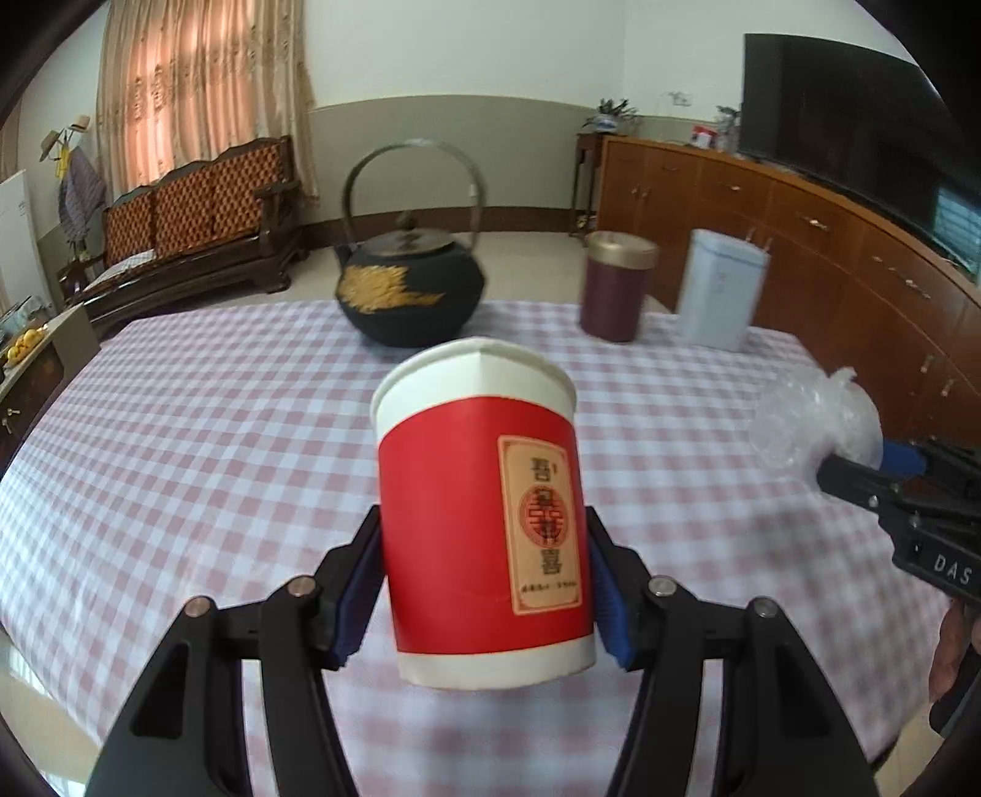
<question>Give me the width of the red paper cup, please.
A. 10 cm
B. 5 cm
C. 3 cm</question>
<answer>B</answer>
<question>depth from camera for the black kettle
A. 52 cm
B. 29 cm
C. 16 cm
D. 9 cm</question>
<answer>B</answer>
